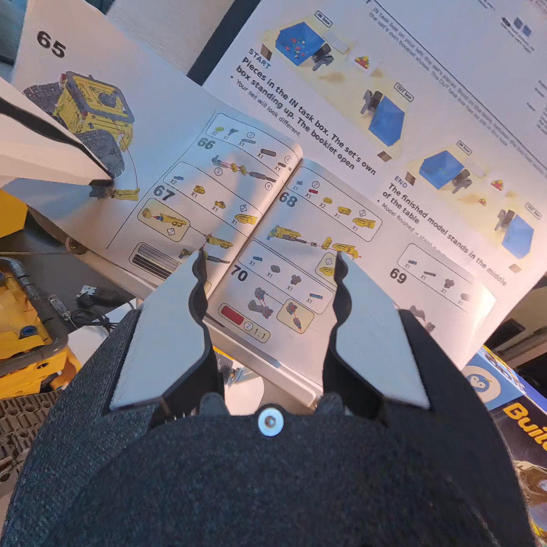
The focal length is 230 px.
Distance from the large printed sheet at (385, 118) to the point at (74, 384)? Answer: about 8.5 inches
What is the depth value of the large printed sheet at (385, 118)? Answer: about 6.4 inches
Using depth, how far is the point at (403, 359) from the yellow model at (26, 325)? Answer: about 8.3 inches
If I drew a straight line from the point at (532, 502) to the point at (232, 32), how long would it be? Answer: about 21.2 inches
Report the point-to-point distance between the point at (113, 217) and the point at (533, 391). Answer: about 18.6 inches
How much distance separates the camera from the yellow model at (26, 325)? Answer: about 5.8 inches
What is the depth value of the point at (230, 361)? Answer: about 12.9 inches
